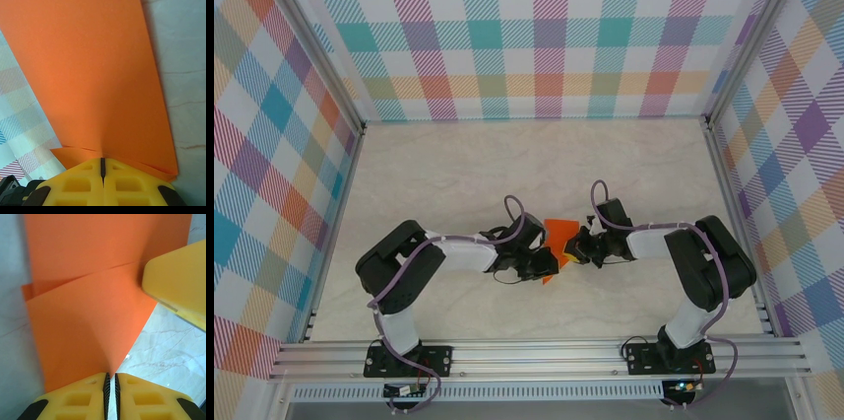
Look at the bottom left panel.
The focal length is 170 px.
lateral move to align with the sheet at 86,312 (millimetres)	left: 11
